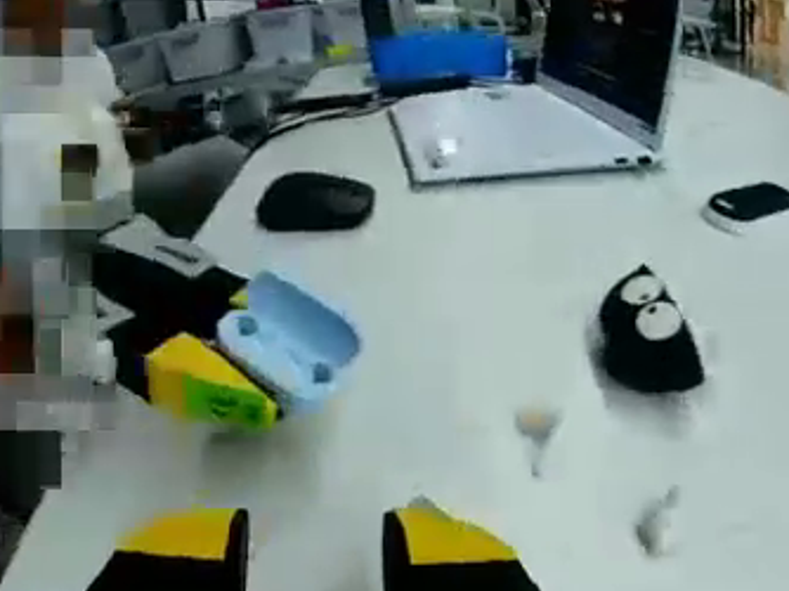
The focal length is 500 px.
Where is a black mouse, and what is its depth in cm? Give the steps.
Location: (303, 202)
Opposite edges: (258, 202), (372, 202)
Apparent size = 372 − 258 = 114 px
True size ≈ 9.3 cm
Depth = focal length × true size ÷ apparent size = 500 × 9.3 ÷ 114 = 40.8 cm
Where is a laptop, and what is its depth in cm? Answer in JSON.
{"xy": [591, 112], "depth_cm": 50.6}
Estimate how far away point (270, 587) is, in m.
0.152
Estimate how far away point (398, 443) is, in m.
0.203
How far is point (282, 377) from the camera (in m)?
0.173
